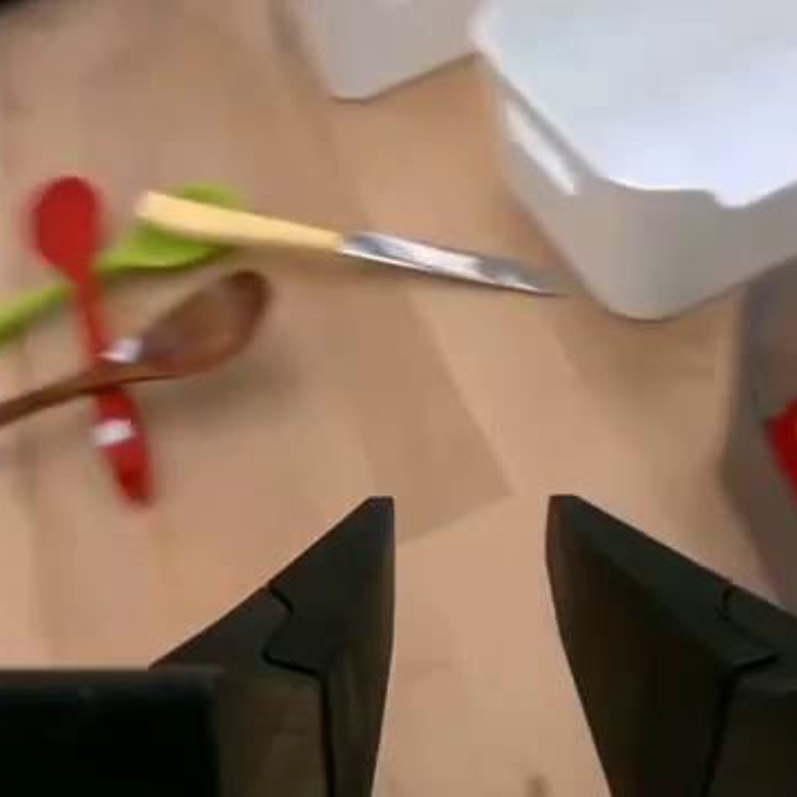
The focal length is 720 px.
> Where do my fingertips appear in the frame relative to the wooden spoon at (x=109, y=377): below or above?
Below
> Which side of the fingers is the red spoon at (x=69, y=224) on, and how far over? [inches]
7.3 in left
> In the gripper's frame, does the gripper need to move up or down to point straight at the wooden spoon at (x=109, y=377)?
Down
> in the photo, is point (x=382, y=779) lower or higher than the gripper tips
Lower
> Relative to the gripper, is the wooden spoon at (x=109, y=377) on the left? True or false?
True
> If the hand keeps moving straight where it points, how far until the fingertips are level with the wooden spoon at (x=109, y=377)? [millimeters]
About 205 mm
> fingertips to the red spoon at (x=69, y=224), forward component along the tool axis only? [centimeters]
About 29.1 cm
